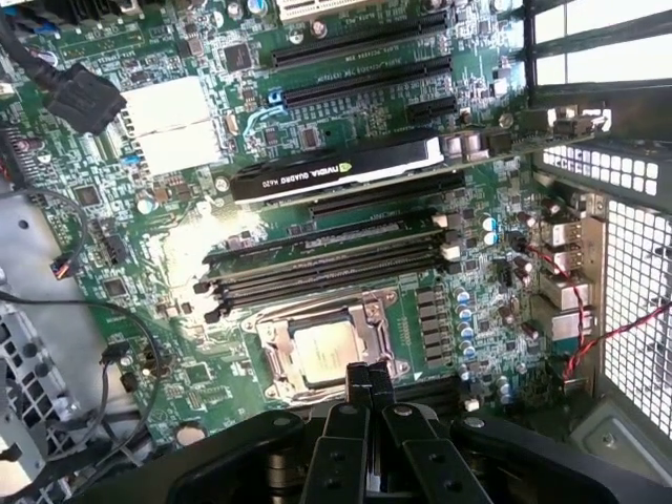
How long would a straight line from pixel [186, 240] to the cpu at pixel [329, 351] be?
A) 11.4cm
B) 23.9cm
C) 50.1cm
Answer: A) 11.4cm
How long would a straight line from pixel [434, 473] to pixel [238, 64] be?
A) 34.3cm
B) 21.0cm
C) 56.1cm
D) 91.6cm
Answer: B) 21.0cm
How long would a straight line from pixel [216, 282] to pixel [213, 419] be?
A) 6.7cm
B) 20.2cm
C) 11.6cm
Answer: C) 11.6cm
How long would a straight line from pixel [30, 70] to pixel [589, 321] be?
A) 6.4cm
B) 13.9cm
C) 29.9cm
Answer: C) 29.9cm
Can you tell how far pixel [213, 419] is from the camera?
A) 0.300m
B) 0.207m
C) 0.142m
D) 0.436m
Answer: A) 0.300m
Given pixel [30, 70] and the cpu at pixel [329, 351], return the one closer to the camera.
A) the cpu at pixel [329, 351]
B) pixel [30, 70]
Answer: B) pixel [30, 70]
